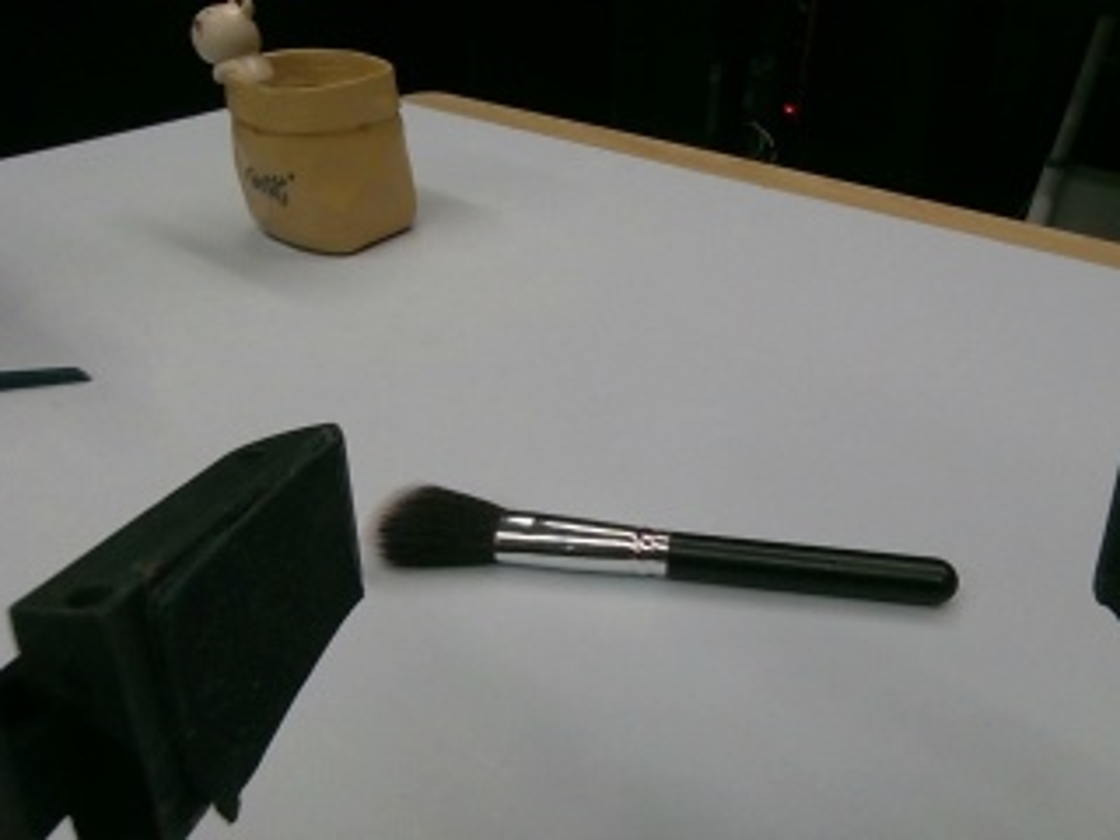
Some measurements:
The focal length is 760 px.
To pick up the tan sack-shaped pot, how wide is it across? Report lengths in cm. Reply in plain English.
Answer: That'd be about 7.8 cm.
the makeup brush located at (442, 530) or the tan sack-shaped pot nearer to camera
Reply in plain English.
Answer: the makeup brush
